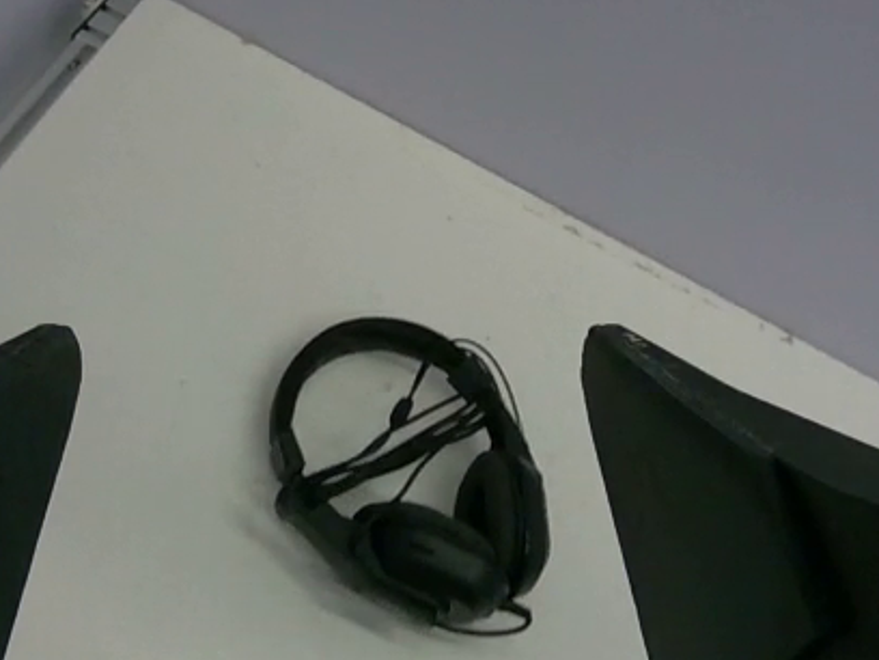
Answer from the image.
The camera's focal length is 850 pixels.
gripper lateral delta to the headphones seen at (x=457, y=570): 6 cm right
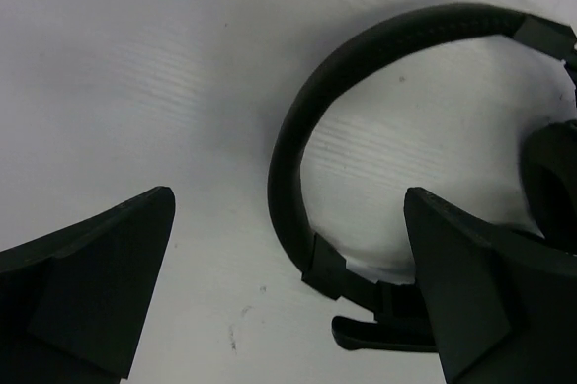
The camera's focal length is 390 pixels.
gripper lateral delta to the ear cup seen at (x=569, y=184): 13 cm right
